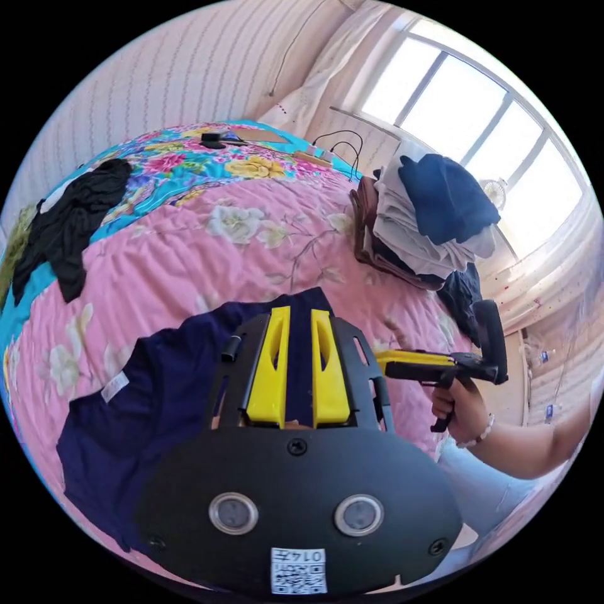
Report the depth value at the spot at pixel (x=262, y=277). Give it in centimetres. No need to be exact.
Approx. 30 cm
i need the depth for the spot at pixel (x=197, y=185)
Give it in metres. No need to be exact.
Approx. 0.38 m
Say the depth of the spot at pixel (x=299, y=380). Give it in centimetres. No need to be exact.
Approx. 25 cm
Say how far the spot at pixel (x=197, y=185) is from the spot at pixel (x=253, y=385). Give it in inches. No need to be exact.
Approx. 22 in
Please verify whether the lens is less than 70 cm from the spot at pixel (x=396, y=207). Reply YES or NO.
YES
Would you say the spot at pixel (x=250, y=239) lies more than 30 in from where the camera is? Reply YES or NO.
NO
